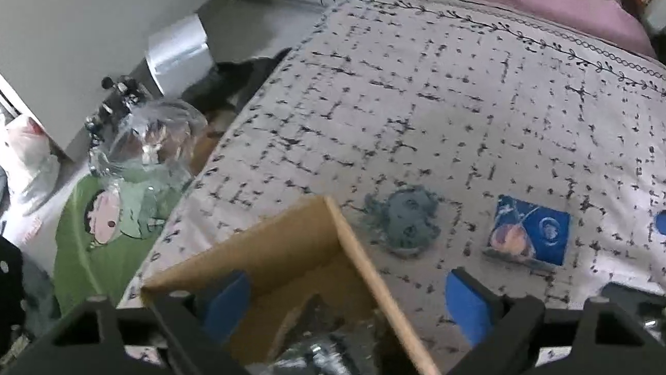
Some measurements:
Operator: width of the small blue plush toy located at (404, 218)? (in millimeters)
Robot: Close to 55 mm.
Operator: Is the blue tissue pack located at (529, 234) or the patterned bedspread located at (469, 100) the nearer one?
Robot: The blue tissue pack is closest.
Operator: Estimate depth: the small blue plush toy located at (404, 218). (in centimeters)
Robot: I'd say 32.5 cm.
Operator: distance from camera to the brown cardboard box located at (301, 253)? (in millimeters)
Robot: Depth: 290 mm.
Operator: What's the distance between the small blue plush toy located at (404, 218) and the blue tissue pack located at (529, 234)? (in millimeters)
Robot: It's about 110 mm.
